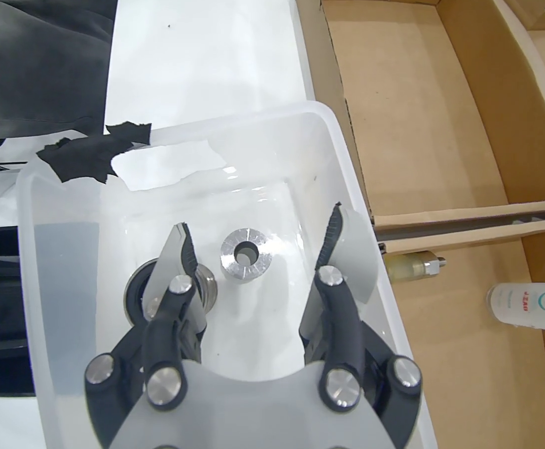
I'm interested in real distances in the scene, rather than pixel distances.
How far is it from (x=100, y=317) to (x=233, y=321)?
119mm

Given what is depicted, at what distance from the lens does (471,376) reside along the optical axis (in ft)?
0.712

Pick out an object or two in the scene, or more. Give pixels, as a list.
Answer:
- clear plastic bin [341, 133]
- dark-rimmed bearing-like ring [135, 293]

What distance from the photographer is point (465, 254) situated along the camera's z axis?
24.0 centimetres

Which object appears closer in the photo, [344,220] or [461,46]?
[344,220]

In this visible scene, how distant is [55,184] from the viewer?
14.7cm

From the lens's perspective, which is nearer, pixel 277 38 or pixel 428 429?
pixel 428 429

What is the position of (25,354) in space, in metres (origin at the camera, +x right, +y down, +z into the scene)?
(-0.510, 0.270, 0.435)

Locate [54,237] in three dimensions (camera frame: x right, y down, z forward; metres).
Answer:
(-0.140, 0.009, 0.142)

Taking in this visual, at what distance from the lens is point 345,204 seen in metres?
0.151

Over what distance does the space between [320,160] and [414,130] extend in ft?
0.550

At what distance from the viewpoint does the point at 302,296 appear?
222 mm

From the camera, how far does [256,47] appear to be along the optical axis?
274 mm

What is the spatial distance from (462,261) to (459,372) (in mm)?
105

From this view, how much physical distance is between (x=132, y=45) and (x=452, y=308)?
1.476 ft

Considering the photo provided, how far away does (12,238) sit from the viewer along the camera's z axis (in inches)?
17.02

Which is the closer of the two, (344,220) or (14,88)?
(344,220)

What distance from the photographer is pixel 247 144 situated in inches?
6.76
